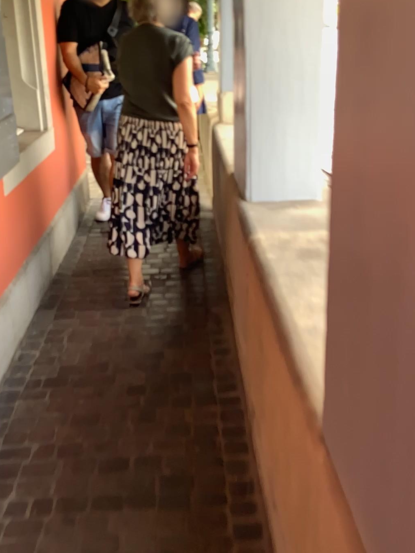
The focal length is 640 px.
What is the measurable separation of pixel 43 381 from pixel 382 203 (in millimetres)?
2223

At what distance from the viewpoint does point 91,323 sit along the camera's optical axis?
3211 mm

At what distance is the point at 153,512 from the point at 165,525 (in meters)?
0.06

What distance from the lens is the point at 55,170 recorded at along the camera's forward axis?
12.8ft

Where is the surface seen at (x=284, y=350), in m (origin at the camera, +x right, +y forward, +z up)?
(0.19, 1.59, -0.18)

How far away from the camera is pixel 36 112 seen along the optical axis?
3317mm

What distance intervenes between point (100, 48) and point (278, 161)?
2156 mm

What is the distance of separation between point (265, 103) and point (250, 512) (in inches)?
58.6

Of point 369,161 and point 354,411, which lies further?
point 354,411

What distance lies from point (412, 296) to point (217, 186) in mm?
2496

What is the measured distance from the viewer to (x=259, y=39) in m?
2.46

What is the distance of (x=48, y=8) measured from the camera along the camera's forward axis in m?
3.83

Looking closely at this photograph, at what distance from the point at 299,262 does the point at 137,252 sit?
162 centimetres

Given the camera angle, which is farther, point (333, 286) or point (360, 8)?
point (333, 286)

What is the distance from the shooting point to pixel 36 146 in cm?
328

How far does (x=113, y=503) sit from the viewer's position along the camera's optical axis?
6.73 feet

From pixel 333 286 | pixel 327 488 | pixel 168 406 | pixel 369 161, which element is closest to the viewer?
pixel 369 161

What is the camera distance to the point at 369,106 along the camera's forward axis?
30.5 inches

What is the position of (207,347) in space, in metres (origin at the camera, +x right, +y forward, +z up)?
(0.00, 2.96, -0.32)

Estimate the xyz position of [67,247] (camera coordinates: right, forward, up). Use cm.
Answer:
(-89, 410, 19)

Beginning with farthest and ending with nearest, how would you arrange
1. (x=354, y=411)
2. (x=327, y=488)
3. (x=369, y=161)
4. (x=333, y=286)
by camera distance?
1. (x=327, y=488)
2. (x=333, y=286)
3. (x=354, y=411)
4. (x=369, y=161)

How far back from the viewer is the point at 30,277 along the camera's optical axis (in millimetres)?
3177
